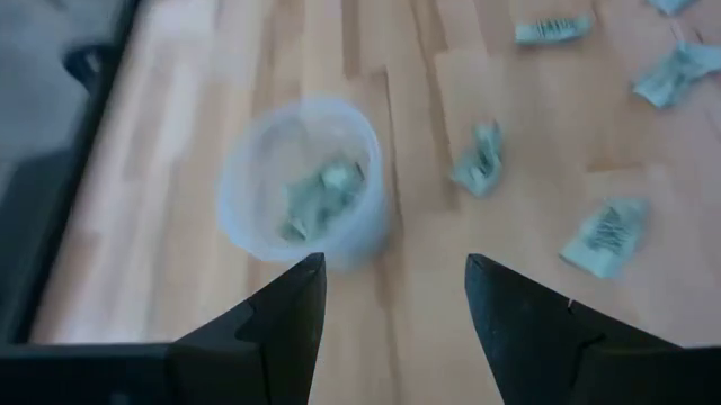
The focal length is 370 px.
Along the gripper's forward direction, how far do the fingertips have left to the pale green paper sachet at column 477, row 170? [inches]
6.3 in
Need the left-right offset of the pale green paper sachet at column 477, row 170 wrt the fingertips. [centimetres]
right 7.1 cm
